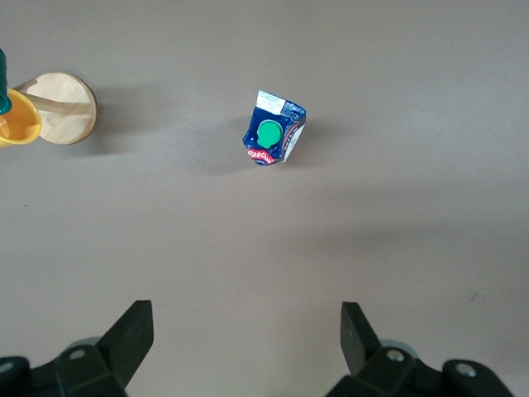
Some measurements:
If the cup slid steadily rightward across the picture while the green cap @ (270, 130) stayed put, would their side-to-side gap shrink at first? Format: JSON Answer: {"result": "yes"}
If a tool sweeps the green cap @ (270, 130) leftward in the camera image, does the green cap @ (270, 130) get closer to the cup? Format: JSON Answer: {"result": "yes"}
